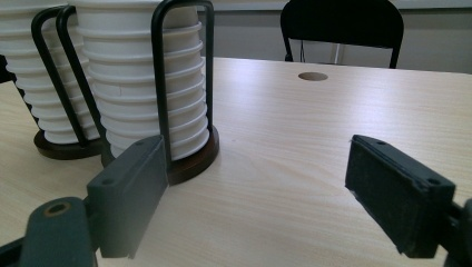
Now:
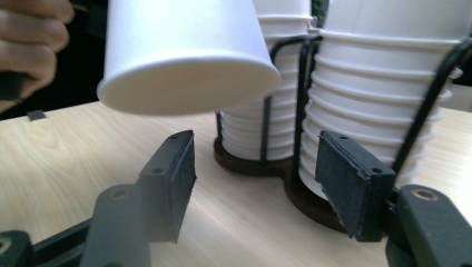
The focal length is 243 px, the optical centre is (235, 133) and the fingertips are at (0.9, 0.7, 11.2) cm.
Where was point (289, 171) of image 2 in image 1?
[107, 147]
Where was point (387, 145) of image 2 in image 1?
[150, 101]
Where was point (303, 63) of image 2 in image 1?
[64, 38]
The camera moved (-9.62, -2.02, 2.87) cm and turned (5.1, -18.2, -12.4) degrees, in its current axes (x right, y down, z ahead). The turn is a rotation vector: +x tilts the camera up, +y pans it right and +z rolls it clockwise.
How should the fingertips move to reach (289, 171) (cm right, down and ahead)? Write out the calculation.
In image 1: (107, 147)
Lens distortion: small
With the camera's turn undone = (107, 147) rotated by (-5.1, 18.2, 12.4) degrees = (191, 149)
Shift in x = 191 - 289 = -98 px
Pixels from centre = 191 - 235 = -44 px
Depth = (focal length * move right - pixels from centre * move ahead) / shift = (243 * (-9.62) - (-44) * 2.87) / (-98) = (-2337.66 - (-126.28)) / (-98) = -2211.38 / (-98) = 22.6 cm
Right of the camera = (x - centre x) * depth / focal length = (289 - 235) * 22.6 / 243 = 5.0 cm
Down from the camera = (y - centre y) * depth / focal length = (171 - 133) * 22.6 / 243 = 3.5 cm
Offset = (right, down, depth) - fingertips = (5.0, 3.5, 22.6) - (0.9, 0.7, 11.2) = (4.1, 2.8, 11.4) cm
Would closing now pinch that exact spot? no
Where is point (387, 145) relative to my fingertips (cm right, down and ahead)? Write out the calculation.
In image 1: (150, 101)
Lens distortion: small
With the camera's turn undone = (150, 101) rotated by (-5.1, 18.2, 12.4) degrees = (236, 116)
Shift in x = 236 - 387 = -151 px
Pixels from centre = 236 - 235 = 1 px
Depth = (focal length * move right - pixels from centre * move ahead) / shift = (243 * (-9.62) - 1 * 2.87) / (-151) = (-2337.66 - 2.87) / (-151) = -2340.53 / (-151) = 15.5 cm
Right of the camera = (x - centre x) * depth / focal length = (387 - 235) * 15.5 / 243 = 9.7 cm
Down from the camera = (y - centre y) * depth / focal length = (145 - 133) * 15.5 / 243 = 0.8 cm
Offset = (right, down, depth) - fingertips = (9.7, 0.8, 15.5) - (0.9, 0.7, 11.2) = (8.8, 0.1, 4.3) cm
Would closing now pinch that exact spot? no
